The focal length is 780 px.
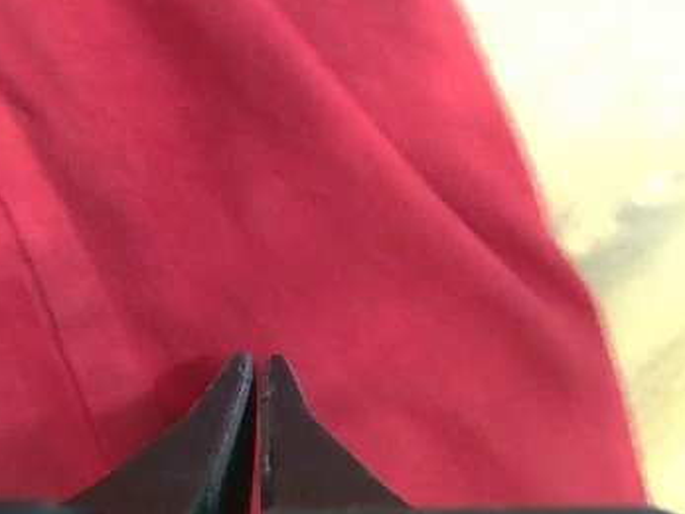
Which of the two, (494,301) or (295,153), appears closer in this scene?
(295,153)

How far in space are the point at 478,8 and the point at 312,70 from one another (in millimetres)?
48

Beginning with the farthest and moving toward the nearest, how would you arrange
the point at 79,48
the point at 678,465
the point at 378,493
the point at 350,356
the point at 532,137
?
the point at 678,465
the point at 532,137
the point at 350,356
the point at 79,48
the point at 378,493

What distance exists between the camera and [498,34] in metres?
0.182

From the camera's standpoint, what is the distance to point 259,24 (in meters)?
0.147

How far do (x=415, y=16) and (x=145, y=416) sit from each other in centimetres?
9.9

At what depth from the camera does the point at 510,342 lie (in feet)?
0.590

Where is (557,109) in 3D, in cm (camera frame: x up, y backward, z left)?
(3.6, -19.5, -5.3)

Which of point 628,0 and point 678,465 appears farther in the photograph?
point 678,465

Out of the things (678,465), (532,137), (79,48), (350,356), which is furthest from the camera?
(678,465)

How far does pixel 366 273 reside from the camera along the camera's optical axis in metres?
0.164

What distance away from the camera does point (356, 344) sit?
0.543ft

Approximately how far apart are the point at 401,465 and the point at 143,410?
0.061 meters

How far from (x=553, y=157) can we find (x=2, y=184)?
0.425 feet

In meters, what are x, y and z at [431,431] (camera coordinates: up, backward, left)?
(-0.039, -0.175, -0.020)

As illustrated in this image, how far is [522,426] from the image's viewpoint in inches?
7.20

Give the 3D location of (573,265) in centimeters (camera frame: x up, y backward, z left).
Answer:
(-0.2, -18.8, -5.5)

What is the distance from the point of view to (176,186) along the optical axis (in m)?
0.146

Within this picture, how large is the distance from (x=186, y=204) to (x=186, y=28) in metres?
0.033

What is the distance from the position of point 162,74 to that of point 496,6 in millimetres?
82

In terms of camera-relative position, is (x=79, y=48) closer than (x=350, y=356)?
Yes

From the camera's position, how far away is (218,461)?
0.091 meters

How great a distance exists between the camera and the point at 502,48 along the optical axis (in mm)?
183
